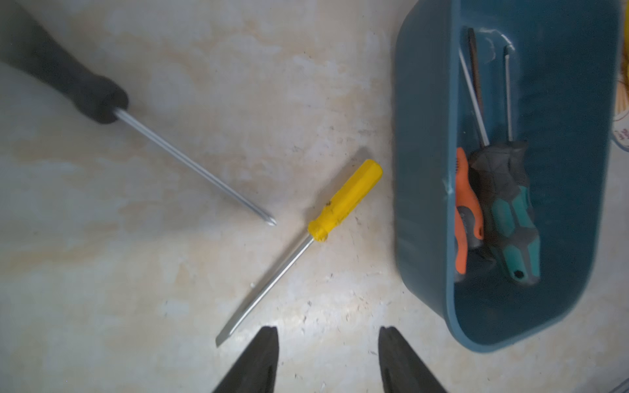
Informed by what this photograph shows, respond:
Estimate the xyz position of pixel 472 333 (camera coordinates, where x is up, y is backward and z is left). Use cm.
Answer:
(-8.3, -15.5, -10.6)

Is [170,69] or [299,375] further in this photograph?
[299,375]

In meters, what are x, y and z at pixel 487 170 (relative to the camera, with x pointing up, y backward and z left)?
(0.027, -0.170, -0.128)

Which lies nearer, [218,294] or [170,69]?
[170,69]

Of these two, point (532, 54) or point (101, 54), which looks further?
point (532, 54)

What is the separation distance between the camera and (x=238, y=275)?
14.8 centimetres

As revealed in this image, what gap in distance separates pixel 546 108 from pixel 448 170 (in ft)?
0.53

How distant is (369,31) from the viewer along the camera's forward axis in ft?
0.53

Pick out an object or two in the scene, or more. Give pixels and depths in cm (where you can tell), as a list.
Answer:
- desktop (170,272): 13.4 cm
- storage box (422,170)

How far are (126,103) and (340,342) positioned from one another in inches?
8.09

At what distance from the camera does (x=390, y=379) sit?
0.08 meters

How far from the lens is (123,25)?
11.5cm

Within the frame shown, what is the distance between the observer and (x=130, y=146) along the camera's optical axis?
121 millimetres

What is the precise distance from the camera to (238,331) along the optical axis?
152 millimetres

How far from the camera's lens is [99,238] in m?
0.12

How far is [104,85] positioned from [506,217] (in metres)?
0.25

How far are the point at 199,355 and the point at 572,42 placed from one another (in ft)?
1.14

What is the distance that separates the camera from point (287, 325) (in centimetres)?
16.4
